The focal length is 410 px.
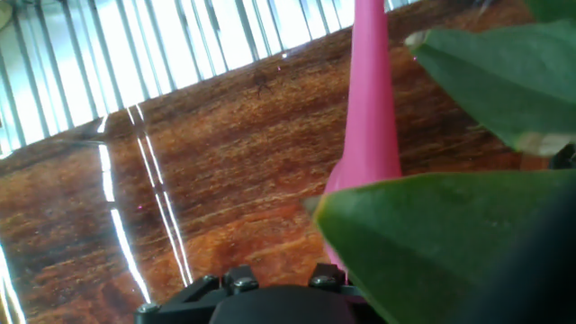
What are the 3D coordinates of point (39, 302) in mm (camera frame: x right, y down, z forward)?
(-359, 207, 582)

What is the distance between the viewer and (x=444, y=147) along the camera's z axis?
19.82 inches

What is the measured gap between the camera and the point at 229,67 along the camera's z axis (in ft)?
1.778

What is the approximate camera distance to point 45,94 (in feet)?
1.903

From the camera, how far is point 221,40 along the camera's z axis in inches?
21.41

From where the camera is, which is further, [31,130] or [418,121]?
[31,130]

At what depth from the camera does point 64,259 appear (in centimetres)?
57.6

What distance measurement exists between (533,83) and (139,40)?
19.26 inches

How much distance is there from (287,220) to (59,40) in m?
0.408

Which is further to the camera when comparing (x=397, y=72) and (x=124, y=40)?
(x=124, y=40)

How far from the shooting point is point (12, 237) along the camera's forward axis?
0.587m

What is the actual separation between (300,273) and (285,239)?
4.7 centimetres

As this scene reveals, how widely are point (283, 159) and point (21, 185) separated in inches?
15.07

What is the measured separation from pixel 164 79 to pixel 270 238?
0.259 metres

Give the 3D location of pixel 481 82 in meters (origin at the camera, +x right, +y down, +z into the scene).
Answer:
(0.119, -0.047, 0.255)

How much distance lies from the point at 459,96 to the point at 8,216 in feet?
2.041

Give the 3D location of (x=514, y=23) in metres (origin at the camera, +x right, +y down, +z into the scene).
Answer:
(0.268, -0.161, 0.490)

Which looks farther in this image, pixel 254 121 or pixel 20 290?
pixel 20 290

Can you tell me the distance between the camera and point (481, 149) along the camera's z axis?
49.7 centimetres

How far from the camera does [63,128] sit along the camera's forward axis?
0.576m

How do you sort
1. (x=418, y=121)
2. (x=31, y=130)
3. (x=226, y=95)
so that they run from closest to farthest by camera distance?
(x=418, y=121), (x=226, y=95), (x=31, y=130)

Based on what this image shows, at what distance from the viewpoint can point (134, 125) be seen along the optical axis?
56.0cm

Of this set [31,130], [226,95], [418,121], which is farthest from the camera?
[31,130]
